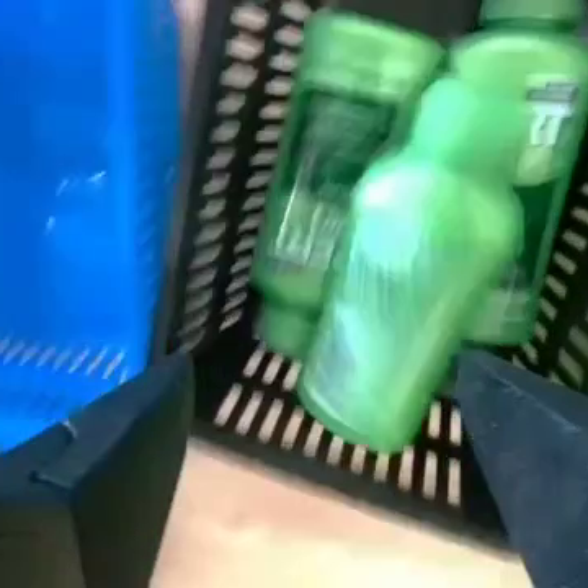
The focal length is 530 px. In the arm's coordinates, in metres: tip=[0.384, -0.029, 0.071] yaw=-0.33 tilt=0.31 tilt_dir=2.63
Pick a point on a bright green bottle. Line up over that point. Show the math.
Bright green bottle: pixel (430, 245)
Spot straight below the gripper: (367, 337)
Offset right in the picture ≈ 0.014 m
Offset up in the picture ≈ 0.025 m
Picture right, in the arm's axes = (cos(yaw), sin(yaw)) = (cos(-0.33), sin(-0.33)) = (0.946, -0.324)
Picture up, in the arm's axes = (-sin(yaw), cos(yaw)) = (0.324, 0.946)
Move = offset right × picture right + offset up × picture up = 0.014 × (0.946, -0.324) + 0.025 × (0.324, 0.946) = (0.021, 0.019) m
New position = tip + move = (0.384, -0.029) + (0.021, 0.019) = (0.405, -0.010) m
Distance to move = √(0.021² + 0.019²) = 0.028 m
Lined up already (within 0.02 m)? 0.028 ≥ 0.02, so no
